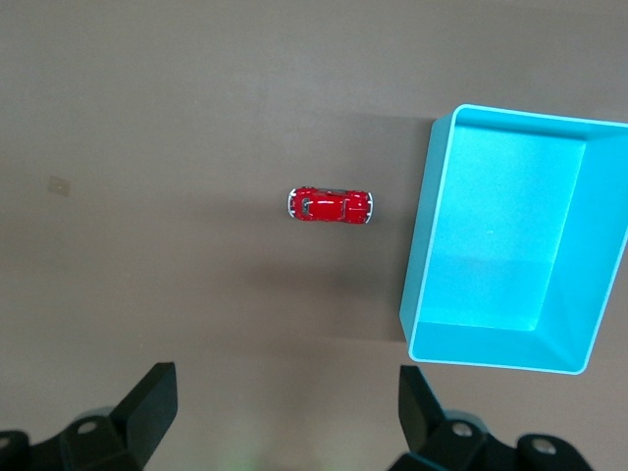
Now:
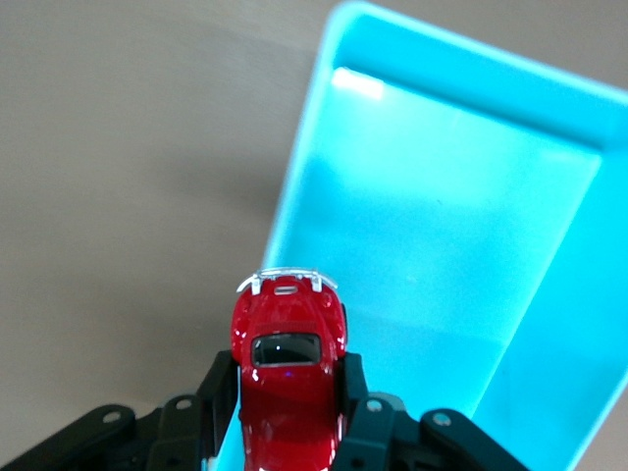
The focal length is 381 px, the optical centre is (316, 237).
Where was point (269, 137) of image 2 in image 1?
[401, 166]
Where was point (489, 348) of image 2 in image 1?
[543, 265]
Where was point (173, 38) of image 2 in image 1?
[346, 124]
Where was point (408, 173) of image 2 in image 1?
[480, 171]
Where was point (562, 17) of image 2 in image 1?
[548, 76]
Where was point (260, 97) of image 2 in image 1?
[394, 146]
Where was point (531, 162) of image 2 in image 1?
[547, 153]
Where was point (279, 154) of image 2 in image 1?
[407, 174]
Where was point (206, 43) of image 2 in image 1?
[364, 123]
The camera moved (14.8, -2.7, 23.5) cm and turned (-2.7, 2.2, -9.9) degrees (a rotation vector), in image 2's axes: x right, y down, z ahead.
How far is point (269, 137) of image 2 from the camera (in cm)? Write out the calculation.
Same point in image 1: (401, 166)
Lens distortion: small
Corrected for the turn = (401, 166) rotated by (2.7, -2.2, 9.9) degrees = (399, 163)
Parallax in x = 399 - 269 = 130 px
Pixels from centre = 399 - 316 = 83 px
Depth = (focal length · move right - pixels from centre · move ahead) / parallax = (381 · 14.8 - 83 · 23.5) / 130 = (5638.8 - 1950.5) / 130 = 3688.3 / 130 = 28.4 cm
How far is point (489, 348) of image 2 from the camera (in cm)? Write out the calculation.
Same point in image 1: (543, 265)
Lens distortion: small
Corrected for the turn = (543, 265) rotated by (2.7, -2.2, 9.9) degrees = (516, 283)
Parallax in y = 283 - 348 = -65 px
Pixels from centre = 283 - 237 = 46 px
Depth = (focal length · move down - pixels from centre · move ahead) / parallax = (381 · (-2.7) - 46 · 23.5) / (-65) = (-1028.7 - 1081) / (-65) = -2109.7 / (-65) = 32.5 cm
